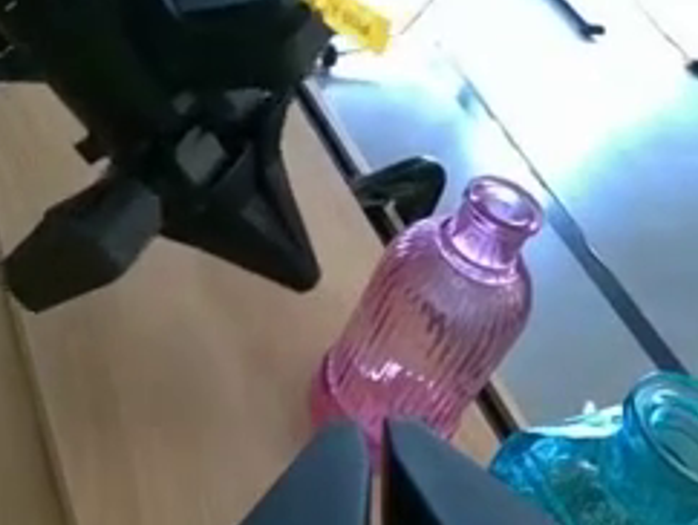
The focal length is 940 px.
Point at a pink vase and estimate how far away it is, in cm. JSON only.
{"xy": [434, 324], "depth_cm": 34.2}
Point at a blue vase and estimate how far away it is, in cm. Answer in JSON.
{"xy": [641, 471], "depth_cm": 28.3}
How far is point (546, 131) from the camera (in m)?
2.580
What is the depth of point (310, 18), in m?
0.299
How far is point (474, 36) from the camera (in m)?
2.832
